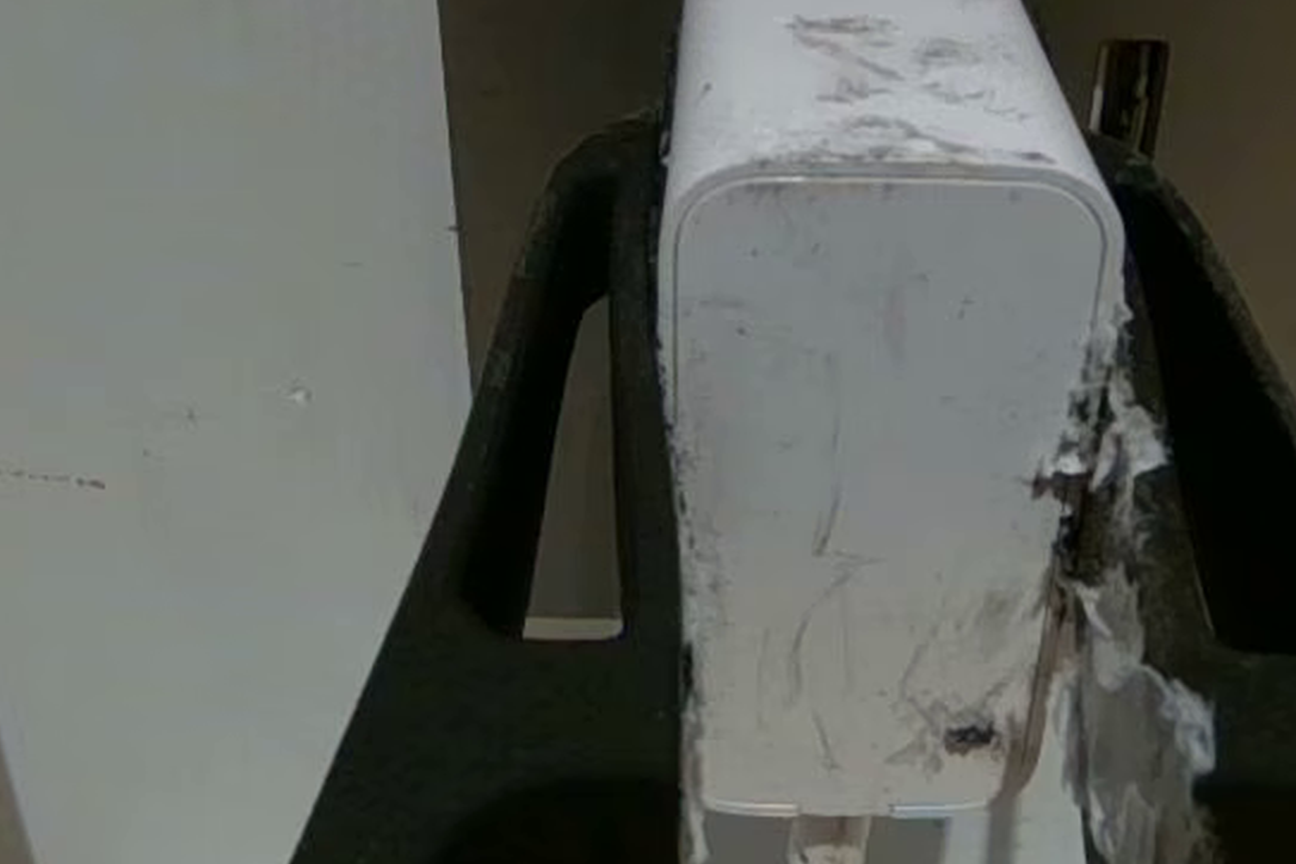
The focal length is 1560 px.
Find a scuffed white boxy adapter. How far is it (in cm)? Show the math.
Location: (891, 220)
Edges: (664, 374), (1084, 374)
Span in the image = 1084 - 664 = 420 px
Real span ≈ 2.8 cm
Distance from the camera = focal length * real span / span in the image = 1560 * 2.8 / 420 = 10.4 cm
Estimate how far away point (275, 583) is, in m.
0.184
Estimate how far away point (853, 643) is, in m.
0.113
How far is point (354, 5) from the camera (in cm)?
15.0
